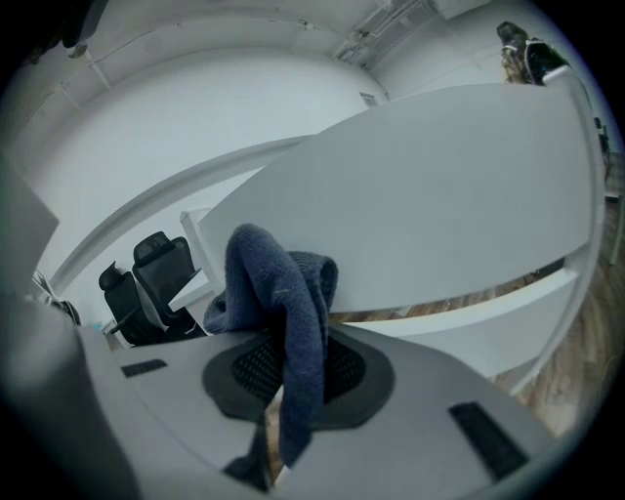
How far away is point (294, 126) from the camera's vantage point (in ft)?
3.848

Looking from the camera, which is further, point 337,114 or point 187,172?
point 337,114

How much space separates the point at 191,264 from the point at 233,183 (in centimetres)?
75.3

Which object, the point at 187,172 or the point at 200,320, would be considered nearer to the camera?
the point at 200,320

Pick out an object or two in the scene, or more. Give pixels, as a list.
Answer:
- white rail (439, 196)
- cloth (289, 292)

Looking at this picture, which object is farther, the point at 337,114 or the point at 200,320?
the point at 337,114

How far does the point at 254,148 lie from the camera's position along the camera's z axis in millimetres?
1095

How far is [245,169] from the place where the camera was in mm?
1162

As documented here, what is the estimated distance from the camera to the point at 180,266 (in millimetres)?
930

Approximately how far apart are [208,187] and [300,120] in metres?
1.076

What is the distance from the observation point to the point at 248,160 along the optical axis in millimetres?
1159

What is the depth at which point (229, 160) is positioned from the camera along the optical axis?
1.070m

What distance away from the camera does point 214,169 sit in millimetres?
1044

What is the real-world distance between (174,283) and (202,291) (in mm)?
1015

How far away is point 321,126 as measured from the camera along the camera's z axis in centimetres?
129.4

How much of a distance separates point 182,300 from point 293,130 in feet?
5.085

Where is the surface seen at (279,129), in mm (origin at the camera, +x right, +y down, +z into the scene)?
(-258, -1102, 1119)

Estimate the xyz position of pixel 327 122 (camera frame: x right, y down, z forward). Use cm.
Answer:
(21.3, -139.5, 131.8)
